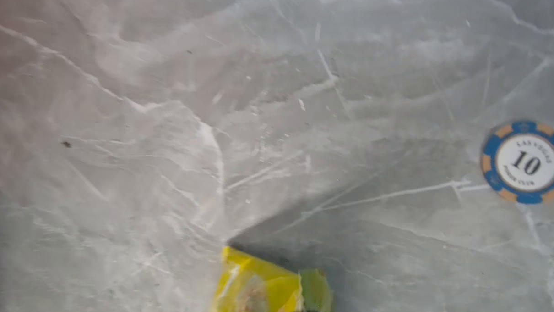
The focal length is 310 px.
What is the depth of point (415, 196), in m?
0.178
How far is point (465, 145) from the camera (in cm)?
17.2
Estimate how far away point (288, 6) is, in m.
0.220
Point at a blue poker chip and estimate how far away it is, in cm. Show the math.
Position in the image: (526, 153)
Endpoints: (516, 201), (538, 123)
Span in the image = sqrt((538 - 516)^2 + (201 - 123)^2) = 81 px
Physical span ≈ 4.0 cm
Depth = focal length * physical span / span in the image = 310 * 4.0 / 81 = 15.3 cm
